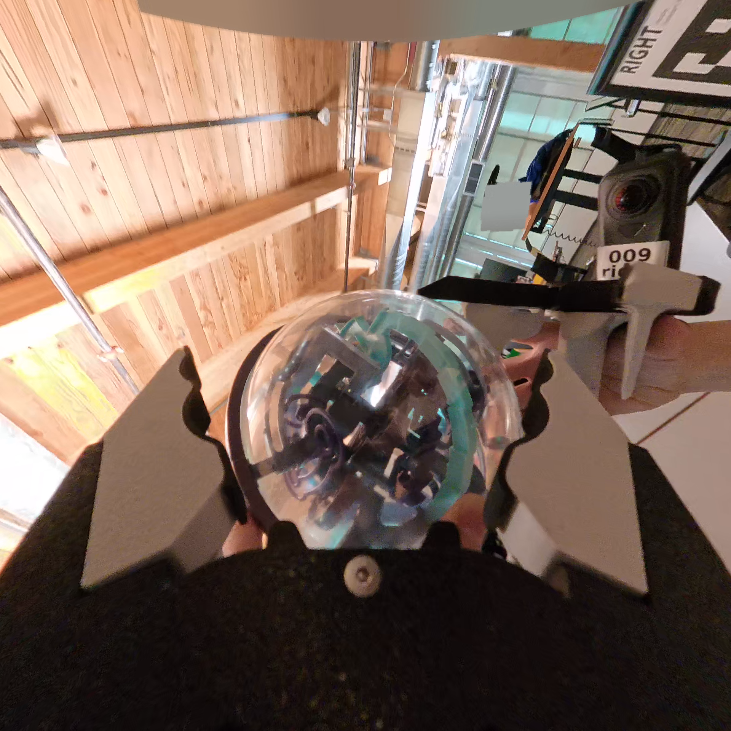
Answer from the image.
what's the real distance point (519, 457) to the maze ball located at (367, 427)
A rough figure will do.
6 cm
which of point (374, 152) and the maze ball located at (367, 427) does the camera see from farther away
point (374, 152)
What distance separates point (512, 627) from point (628, 280)? A rough figure will do.
12 cm
